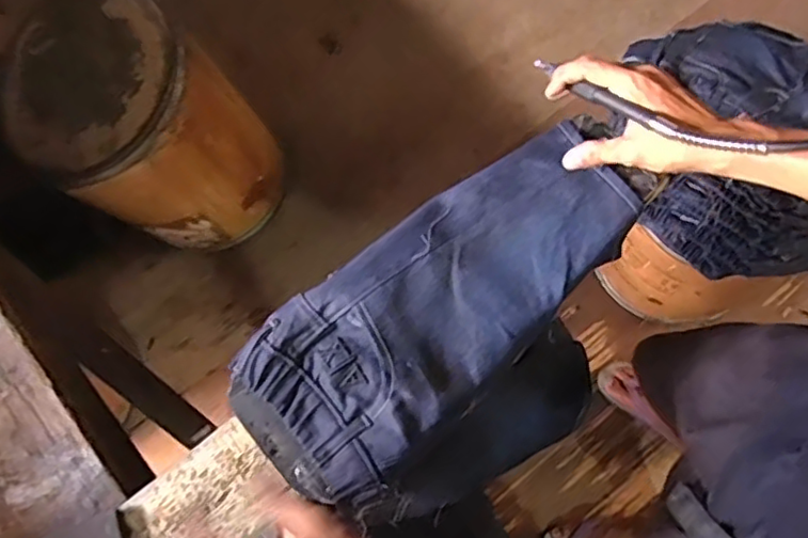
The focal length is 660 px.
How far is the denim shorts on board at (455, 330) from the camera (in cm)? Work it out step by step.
Edges: (277, 469), (610, 169)
True span ≈ 40.8 cm
Apparent span = √((610 − 277)² + (469 − 169)²) = 448 px
Depth = focal length × true span ÷ apparent span = 660 × 40.8 ÷ 448 = 60.1 cm
